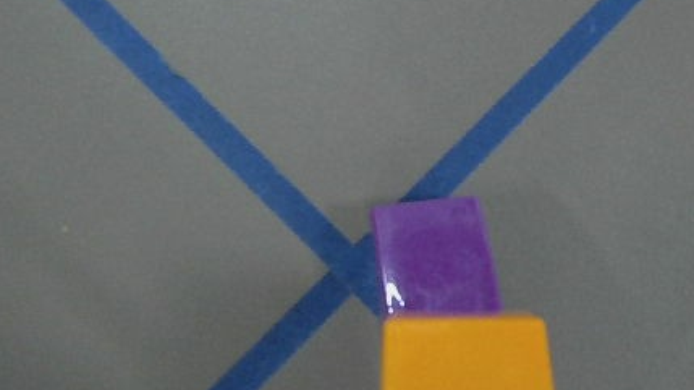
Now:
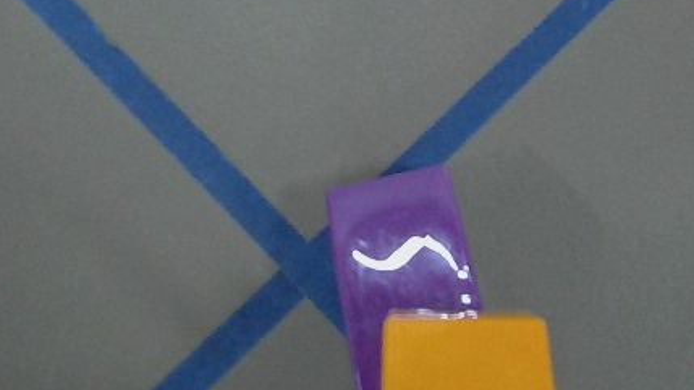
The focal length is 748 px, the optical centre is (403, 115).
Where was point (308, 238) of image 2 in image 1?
[353, 241]
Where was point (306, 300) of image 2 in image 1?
[353, 296]
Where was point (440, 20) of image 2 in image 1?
[465, 44]
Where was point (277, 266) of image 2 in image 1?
[327, 267]
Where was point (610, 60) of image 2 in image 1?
[616, 78]
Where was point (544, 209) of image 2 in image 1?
[561, 212]
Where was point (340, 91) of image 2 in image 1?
[378, 110]
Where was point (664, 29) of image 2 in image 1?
[663, 50]
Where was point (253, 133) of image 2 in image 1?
[301, 149]
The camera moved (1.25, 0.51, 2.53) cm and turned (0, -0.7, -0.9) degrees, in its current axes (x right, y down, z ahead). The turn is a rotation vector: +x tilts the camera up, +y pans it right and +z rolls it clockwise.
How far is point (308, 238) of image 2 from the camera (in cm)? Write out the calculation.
In image 1: (353, 241)
Lens distortion: small
Corrected for the turn = (353, 241) rotated by (0, 0.7, 0.9) degrees = (360, 240)
Disparity in x = 360 - 308 = 52 px
Pixels from centre = 360 - 403 = -43 px
Depth = (focal length × move right - pixels from centre × move ahead) / disparity = (748 × 1.25 - (-43) × 2.53) / 52 = (935 - (-108.79)) / 52 = 1043.79 / 52 = 20.1 cm
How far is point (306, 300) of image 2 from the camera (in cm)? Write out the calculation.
In image 1: (353, 296)
Lens distortion: small
Corrected for the turn = (353, 296) rotated by (0, 0.7, 0.9) degrees = (359, 295)
Disparity in x = 359 - 306 = 53 px
Pixels from centre = 359 - 403 = -44 px
Depth = (focal length × move right - pixels from centre × move ahead) / disparity = (748 × 1.25 - (-44) × 2.53) / 53 = (935 - (-111.32)) / 53 = 1046.32 / 53 = 19.7 cm
